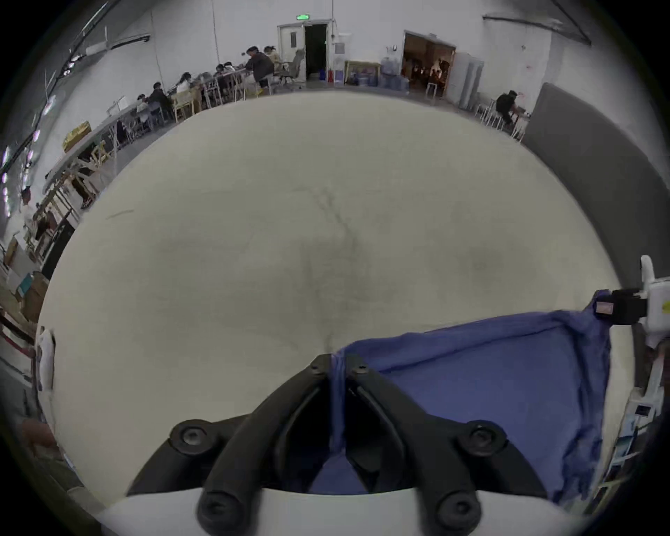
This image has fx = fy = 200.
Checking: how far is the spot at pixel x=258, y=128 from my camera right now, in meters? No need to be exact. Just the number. 0.40
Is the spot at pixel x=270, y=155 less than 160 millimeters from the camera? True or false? False.
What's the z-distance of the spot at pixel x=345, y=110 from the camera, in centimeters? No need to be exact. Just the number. 50
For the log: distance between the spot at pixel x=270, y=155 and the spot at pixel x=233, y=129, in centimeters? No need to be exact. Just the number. 27
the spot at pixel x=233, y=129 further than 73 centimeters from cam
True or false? False.
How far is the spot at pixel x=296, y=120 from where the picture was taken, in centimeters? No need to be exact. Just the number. 43
